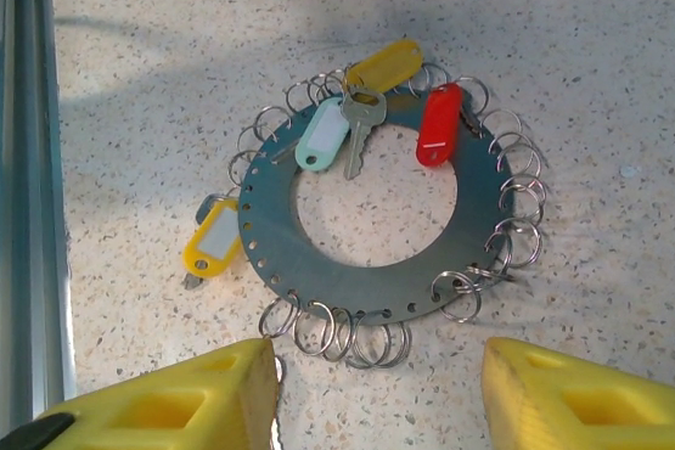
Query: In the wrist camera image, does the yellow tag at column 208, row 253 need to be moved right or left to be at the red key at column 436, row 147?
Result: right
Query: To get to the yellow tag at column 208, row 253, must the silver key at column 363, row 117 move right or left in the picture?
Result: left
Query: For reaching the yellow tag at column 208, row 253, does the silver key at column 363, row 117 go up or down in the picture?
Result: down
